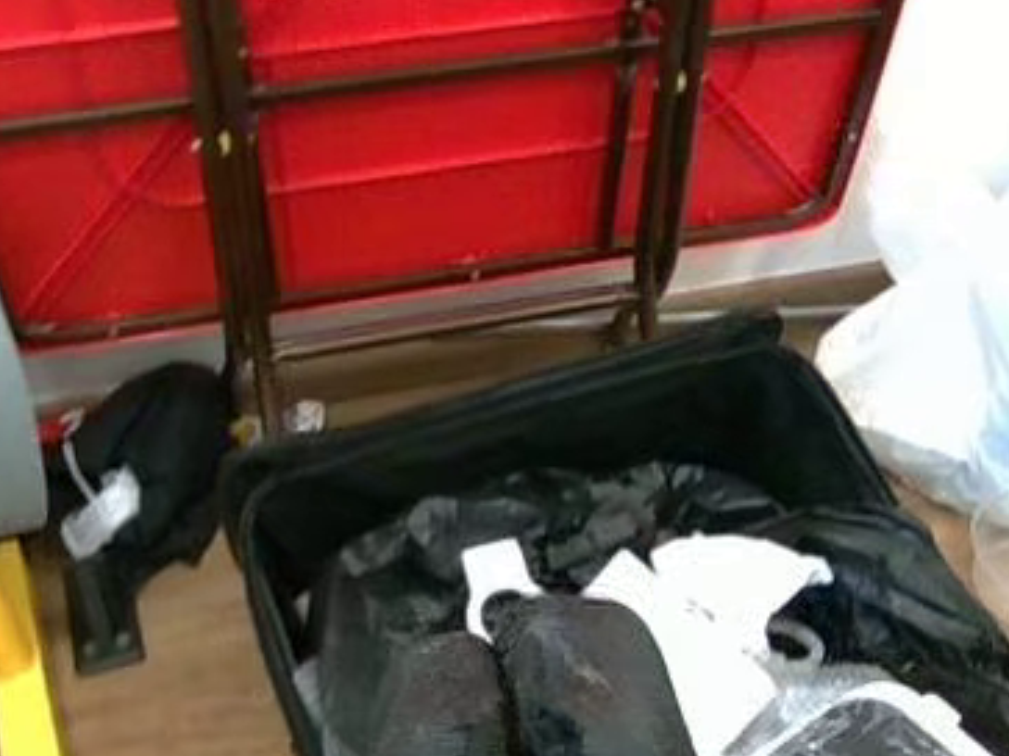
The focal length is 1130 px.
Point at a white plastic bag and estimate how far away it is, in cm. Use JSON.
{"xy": [952, 365], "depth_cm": 114.6}
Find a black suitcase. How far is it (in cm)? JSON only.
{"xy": [718, 398], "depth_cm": 94.2}
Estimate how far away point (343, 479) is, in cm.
85.0
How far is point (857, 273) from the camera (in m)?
1.363
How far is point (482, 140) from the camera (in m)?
1.028
